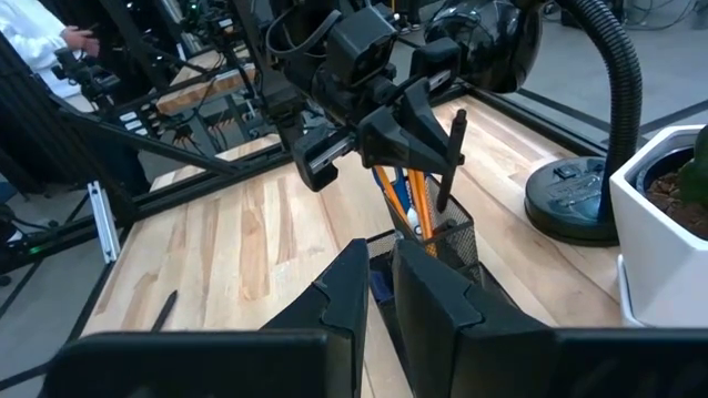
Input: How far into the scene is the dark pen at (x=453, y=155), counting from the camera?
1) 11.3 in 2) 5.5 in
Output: 1
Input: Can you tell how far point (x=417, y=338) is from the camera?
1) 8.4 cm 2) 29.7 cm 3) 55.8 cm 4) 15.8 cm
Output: 1
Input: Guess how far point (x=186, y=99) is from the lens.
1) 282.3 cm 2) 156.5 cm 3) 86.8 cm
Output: 2
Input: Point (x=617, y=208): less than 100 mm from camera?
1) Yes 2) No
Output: 2
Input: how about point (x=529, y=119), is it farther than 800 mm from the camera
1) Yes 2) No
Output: 2
